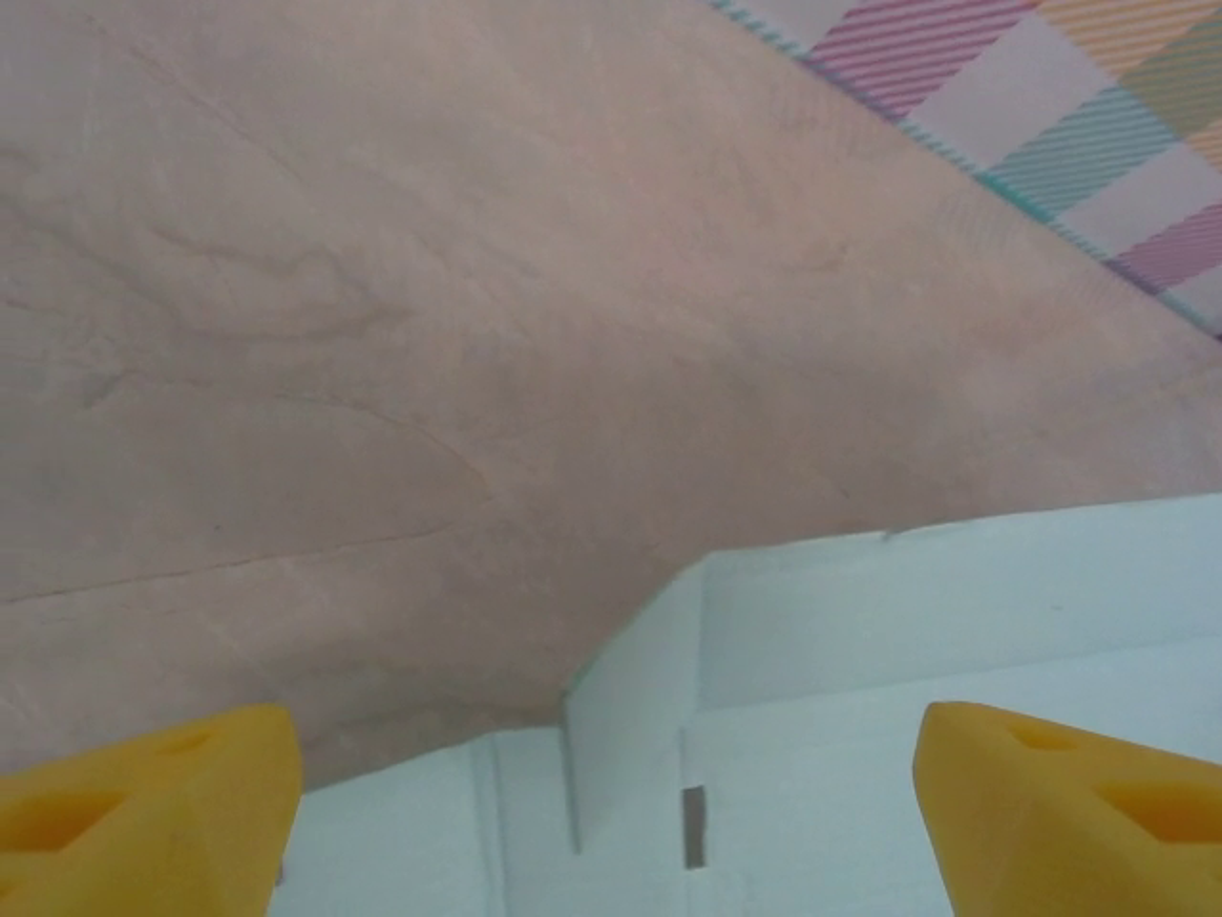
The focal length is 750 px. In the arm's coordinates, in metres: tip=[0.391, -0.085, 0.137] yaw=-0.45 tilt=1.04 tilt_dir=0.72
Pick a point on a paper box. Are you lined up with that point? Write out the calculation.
Paper box: pixel (919, 650)
Going straight down, the gripper lands at: (348, 787)
Offset right in the image ≈ 0.096 m
Offset up in the image ≈ 0.025 m
Image right, in the arm's axes = (cos(yaw), sin(yaw)) = (cos(-0.45), sin(-0.45)) = (0.900, -0.435)
Image up, in the arm's axes = (-sin(yaw), cos(yaw)) = (0.435, 0.900)
Move = offset right × image right + offset up × image up = 0.096 × (0.900, -0.435) + 0.025 × (0.435, 0.900) = (0.097, -0.019) m
New position = tip + move = (0.391, -0.085) + (0.097, -0.019) = (0.488, -0.104) m
Distance to move = √(0.097² + (-0.019)²) = 0.099 m
Lined up (within 0.02 m)? 0.099 ≥ 0.02, so no
